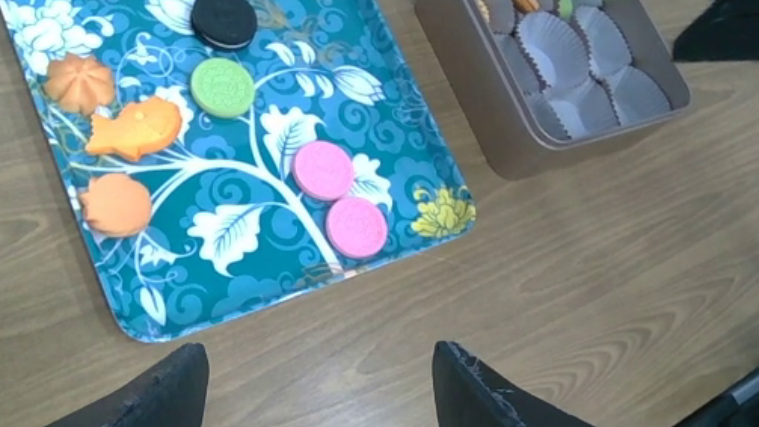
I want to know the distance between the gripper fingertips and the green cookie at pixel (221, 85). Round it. Approx. 30 centimeters
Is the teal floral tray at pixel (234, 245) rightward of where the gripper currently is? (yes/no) No
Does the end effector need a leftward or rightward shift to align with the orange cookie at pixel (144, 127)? Left
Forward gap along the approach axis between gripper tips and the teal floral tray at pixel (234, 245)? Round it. Approx. 18 centimeters
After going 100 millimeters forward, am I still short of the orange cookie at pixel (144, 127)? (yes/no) Yes
